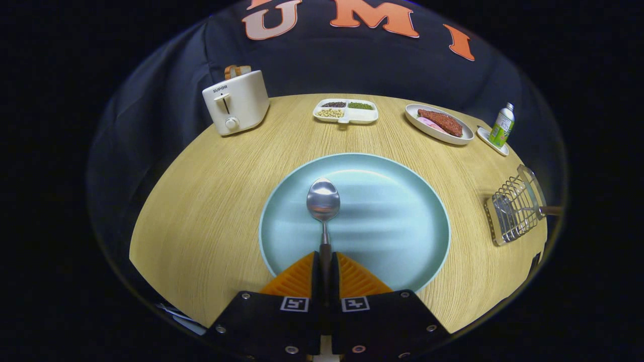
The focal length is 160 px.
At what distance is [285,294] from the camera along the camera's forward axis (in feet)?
0.244

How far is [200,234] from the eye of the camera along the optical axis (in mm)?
165

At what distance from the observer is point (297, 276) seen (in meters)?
0.098

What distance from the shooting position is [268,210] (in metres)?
0.165

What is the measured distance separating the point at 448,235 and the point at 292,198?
7.21 inches

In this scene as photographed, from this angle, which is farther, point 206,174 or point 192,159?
point 192,159

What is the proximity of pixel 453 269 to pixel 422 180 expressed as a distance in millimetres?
138

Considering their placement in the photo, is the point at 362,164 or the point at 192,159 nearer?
the point at 362,164

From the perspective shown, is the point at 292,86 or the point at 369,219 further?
the point at 292,86

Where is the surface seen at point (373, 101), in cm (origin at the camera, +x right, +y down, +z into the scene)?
(15.3, -32.2, 45.5)

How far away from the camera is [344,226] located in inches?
6.91

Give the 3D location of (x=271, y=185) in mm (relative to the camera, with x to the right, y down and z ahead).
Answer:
(-79, -3, 225)

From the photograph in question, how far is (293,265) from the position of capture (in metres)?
0.114

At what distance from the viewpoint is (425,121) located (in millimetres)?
318

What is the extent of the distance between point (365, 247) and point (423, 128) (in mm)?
314

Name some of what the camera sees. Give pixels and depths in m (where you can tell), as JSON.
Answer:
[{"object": "wire cutlery holder", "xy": [514, 211]}, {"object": "spoon", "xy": [323, 201], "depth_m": 0.181}, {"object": "bottle", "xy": [502, 125]}]

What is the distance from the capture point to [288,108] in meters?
0.440

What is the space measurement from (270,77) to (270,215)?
2.437ft
